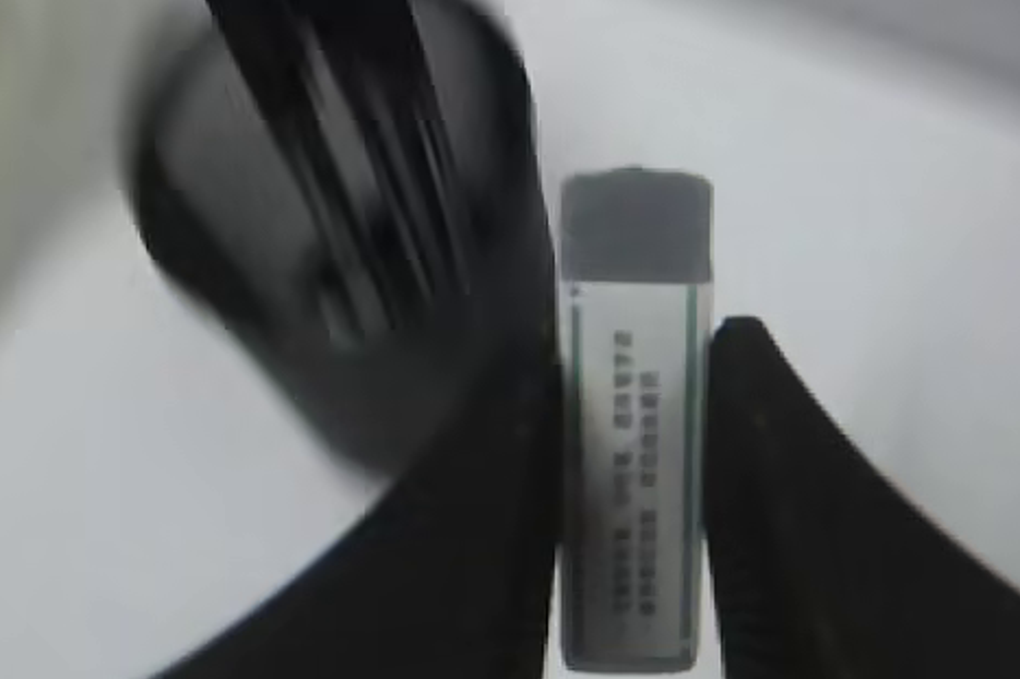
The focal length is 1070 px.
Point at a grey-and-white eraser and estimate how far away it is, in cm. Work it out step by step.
Position in the image: (636, 420)
Opposite edges: (568, 421), (702, 421)
Size in the image = 702 − 568 = 134 px
Actual size ≈ 1.3 cm
Distance = focal length × actual size / size in the image = 1070 × 1.3 / 134 = 10.4 cm
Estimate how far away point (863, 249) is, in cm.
28.7
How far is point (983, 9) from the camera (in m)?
0.322
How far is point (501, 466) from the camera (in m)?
0.088
